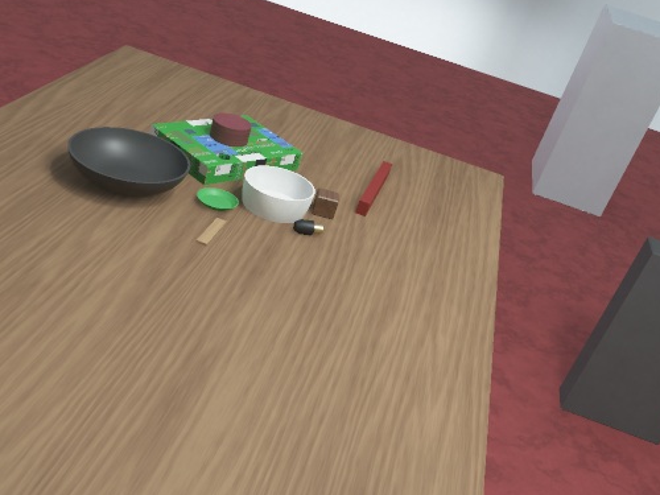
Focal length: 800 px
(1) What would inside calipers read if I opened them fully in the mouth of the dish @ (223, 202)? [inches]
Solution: 1.9
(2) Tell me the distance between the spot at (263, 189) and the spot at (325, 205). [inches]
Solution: 3.4
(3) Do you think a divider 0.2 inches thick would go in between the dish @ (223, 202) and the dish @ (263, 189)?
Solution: Yes.
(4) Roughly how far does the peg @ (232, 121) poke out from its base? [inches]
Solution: 1.0
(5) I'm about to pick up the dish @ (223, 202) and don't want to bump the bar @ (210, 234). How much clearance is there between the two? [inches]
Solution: 0.6
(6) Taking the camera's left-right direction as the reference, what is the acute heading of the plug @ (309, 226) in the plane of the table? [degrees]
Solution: 14
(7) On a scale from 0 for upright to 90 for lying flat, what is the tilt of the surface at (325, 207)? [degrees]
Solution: 0
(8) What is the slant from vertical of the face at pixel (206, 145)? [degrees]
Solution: 89
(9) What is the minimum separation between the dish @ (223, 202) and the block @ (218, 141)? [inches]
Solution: 0.8
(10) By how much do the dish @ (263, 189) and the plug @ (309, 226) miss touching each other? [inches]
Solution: 0.5
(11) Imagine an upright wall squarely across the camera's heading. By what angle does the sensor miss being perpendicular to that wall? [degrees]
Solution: 62
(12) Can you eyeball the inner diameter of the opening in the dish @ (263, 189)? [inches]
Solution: 3.4
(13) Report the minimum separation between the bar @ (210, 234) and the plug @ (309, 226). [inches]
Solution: 3.2
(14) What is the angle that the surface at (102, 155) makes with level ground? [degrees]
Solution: 36
